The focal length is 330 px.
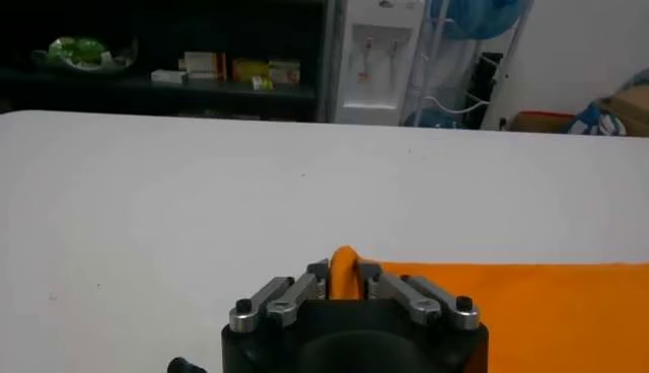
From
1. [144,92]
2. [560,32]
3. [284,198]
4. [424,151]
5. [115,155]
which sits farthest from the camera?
[560,32]

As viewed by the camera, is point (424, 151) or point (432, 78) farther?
point (432, 78)

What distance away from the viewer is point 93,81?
1.332 metres

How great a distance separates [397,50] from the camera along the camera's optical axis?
4.330ft

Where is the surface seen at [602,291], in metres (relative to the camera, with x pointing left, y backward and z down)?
(-0.195, -0.234, 0.072)

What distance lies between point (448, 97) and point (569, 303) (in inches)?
70.18

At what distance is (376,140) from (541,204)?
0.602 feet

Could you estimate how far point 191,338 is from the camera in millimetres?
181

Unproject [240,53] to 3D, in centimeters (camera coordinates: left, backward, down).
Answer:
(41.2, -157.4, -64.7)

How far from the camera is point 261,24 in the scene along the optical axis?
1.521m

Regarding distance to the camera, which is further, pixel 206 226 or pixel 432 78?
pixel 432 78

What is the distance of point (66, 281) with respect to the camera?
20.3 cm

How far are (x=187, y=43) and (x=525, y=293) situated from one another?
5.568 feet

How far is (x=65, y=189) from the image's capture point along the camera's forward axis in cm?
27.4

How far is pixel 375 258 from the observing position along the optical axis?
24.3cm

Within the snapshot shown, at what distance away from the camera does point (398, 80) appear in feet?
4.595

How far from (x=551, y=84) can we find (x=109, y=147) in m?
2.190

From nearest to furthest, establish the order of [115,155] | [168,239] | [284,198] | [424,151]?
[168,239]
[284,198]
[115,155]
[424,151]

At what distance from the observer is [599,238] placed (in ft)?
0.941

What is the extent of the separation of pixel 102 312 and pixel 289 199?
154 mm

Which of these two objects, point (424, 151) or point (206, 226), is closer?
point (206, 226)

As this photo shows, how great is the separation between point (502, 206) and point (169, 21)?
1.644 meters

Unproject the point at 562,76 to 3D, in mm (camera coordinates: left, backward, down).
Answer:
(-1305, -1833, -629)
